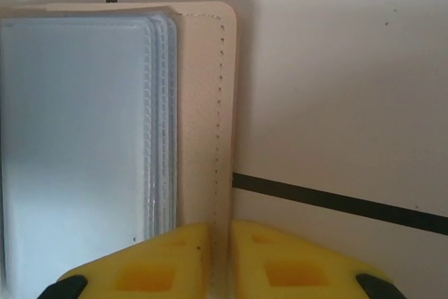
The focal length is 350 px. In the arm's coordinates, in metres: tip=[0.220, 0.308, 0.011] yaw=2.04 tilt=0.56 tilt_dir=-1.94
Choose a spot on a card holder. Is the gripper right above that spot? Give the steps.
Card holder: at (204, 114)
Where the gripper would land: (219, 239)
Offset right in the image ≈ -0.002 m
Offset up in the image ≈ 0.034 m
Image right, in the arm's axes = (cos(yaw), sin(yaw)) = (cos(2.04), sin(2.04)) = (-0.452, 0.892)
Image up, in the arm's axes = (-sin(yaw), cos(yaw)) = (-0.892, -0.452)
Move = offset right × image right + offset up × image up = -0.002 × (-0.452, 0.892) + 0.034 × (-0.892, -0.452) = (-0.029, -0.017) m
Goal = tip + move = (0.220, 0.308) + (-0.029, -0.017) = (0.191, 0.291) m
Length of the move = √((-0.029)² + (-0.017)²) = 0.034 m
Lined up (within 0.02 m)? 0.034 ≥ 0.02, so no
